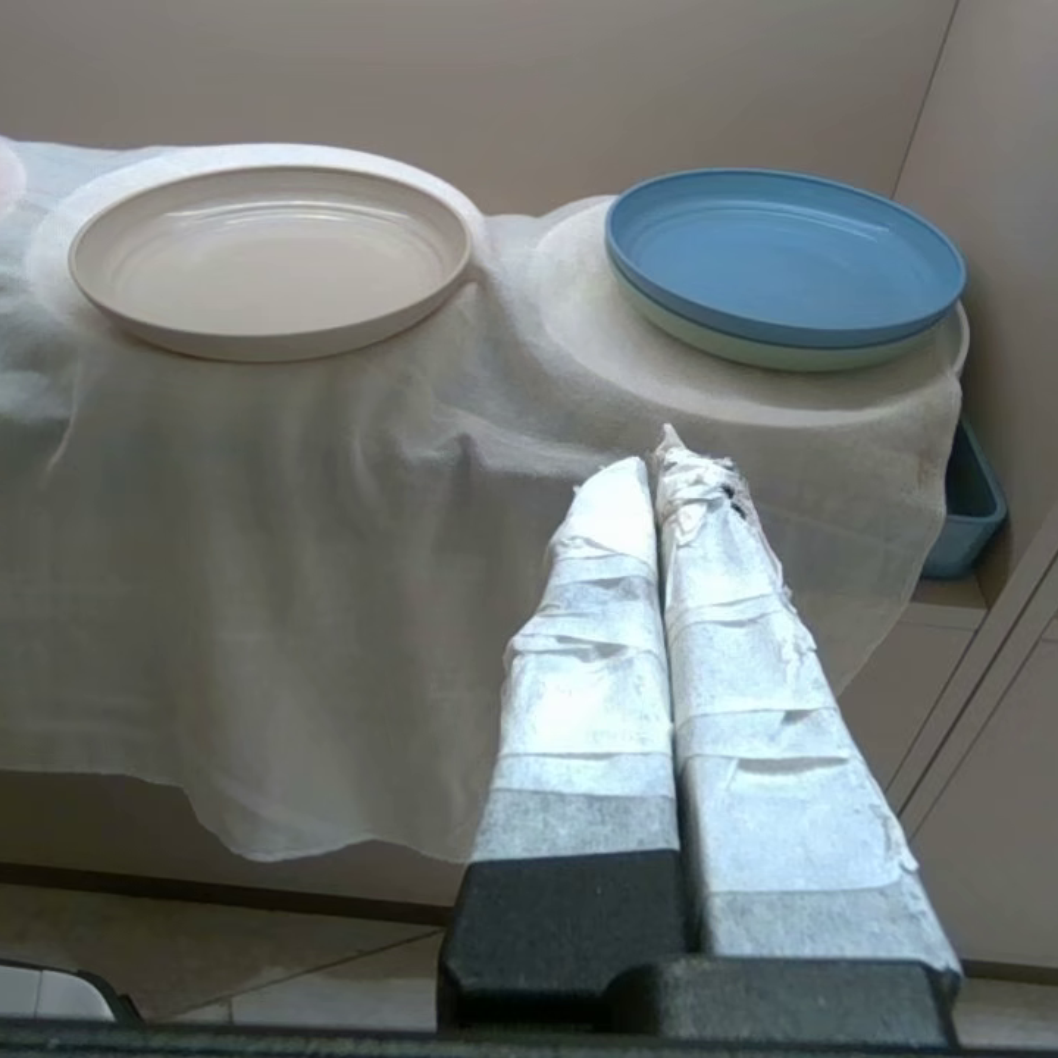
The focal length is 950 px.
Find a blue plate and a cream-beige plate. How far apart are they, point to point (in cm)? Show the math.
Blue plate: pixel (778, 254), depth ≈ 53.8 cm
Cream-beige plate: pixel (260, 266), depth ≈ 49.3 cm
Gap in the image plane ≈ 28.0 cm
Depth gap = 53.8 - 49.3 = 4.5 cm
Distance = √(gap in the image plane² + depth gap²) = √(28.0² + 4.5²) = 28.4 cm
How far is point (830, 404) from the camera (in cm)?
45.1
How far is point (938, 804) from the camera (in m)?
0.568
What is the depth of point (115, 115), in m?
0.642
